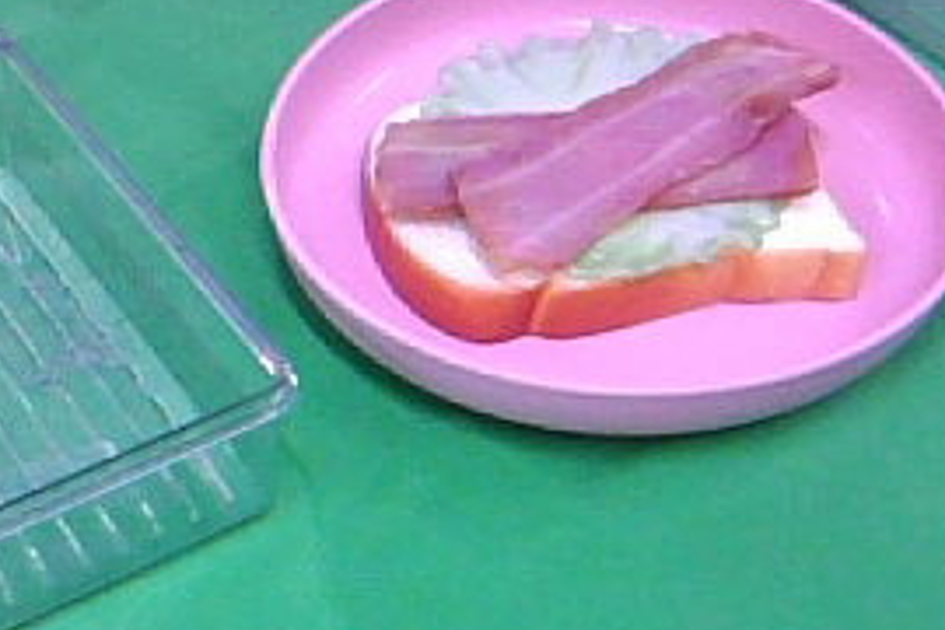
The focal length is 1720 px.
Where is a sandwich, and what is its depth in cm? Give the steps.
Location: (593, 180)
Endpoints: (364, 211), (818, 147)
Size in the image = √((818 − 364)² + (211 − 147)²) = 458 px
Actual size ≈ 13.5 cm
Depth = focal length × actual size / size in the image = 1720 × 13.5 / 458 = 50.7 cm
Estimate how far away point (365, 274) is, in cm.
52.0
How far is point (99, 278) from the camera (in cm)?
52.6
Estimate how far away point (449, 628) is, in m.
0.44
